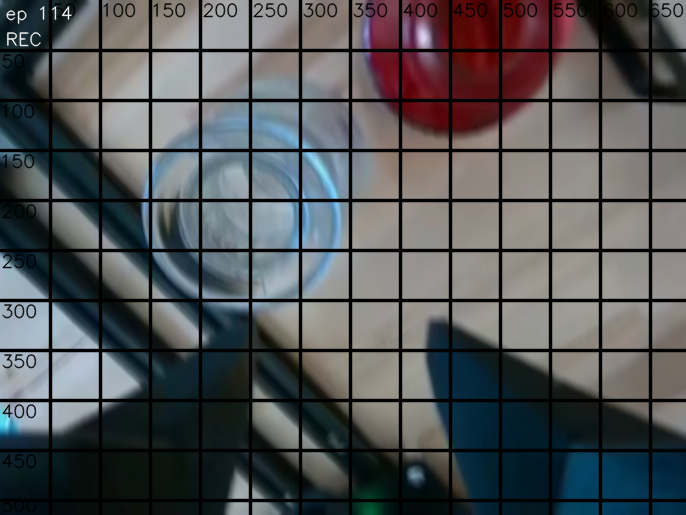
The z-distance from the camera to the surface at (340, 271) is 0.263 metres.
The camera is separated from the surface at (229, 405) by 0.077 metres.
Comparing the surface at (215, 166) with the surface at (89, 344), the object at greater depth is the surface at (89, 344).
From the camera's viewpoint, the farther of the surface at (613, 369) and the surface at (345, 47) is the surface at (613, 369).
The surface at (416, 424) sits 0.297 metres from the camera.
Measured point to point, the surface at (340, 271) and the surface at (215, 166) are 0.157 metres apart.
